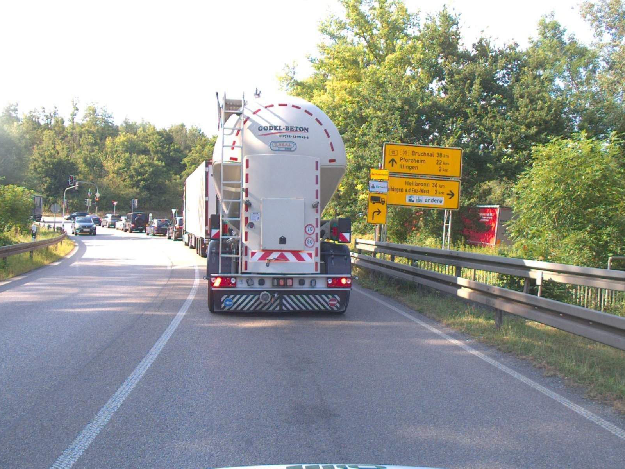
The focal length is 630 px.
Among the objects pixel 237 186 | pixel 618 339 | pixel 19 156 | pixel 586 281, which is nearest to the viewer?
pixel 618 339

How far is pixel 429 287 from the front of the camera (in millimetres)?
13491

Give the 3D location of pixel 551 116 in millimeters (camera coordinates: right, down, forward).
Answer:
(10461, -4911, 27723)

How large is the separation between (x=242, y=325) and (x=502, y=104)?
77.4 ft

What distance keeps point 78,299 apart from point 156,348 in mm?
5635

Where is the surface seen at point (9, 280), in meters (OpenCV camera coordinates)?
(-8.03, 1.17, 16.59)

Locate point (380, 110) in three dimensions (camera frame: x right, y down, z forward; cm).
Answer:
(304, -532, 2830)

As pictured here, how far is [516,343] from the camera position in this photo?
27.4 feet

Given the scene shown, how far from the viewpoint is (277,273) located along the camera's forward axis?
12.8m

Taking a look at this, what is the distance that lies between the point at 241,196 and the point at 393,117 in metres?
16.8

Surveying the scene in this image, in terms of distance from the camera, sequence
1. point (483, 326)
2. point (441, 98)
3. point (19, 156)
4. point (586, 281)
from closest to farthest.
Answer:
point (483, 326) < point (586, 281) < point (441, 98) < point (19, 156)

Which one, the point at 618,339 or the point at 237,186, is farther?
the point at 237,186

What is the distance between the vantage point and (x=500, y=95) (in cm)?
3028

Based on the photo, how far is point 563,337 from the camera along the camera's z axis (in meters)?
9.65

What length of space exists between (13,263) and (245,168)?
12.5m

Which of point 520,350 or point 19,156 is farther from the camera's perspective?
point 19,156

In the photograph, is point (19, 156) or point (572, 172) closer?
point (572, 172)

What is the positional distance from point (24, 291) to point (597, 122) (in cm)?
3072

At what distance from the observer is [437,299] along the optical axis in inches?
485

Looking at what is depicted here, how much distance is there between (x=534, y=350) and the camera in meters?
7.93

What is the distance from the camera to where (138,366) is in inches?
267

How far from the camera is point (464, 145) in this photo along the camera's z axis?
87.9 ft

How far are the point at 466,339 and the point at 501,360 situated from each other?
1.47 metres
